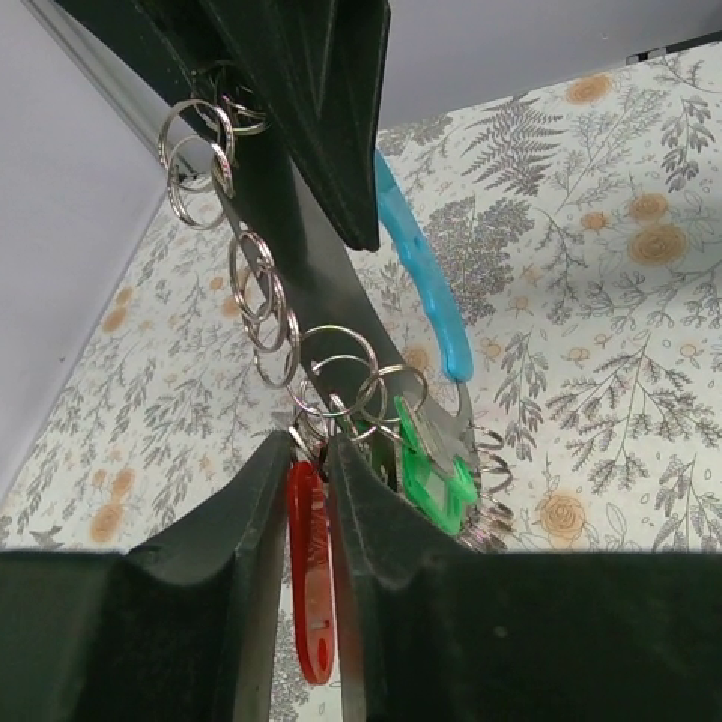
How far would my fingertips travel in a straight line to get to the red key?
0.020 m away.
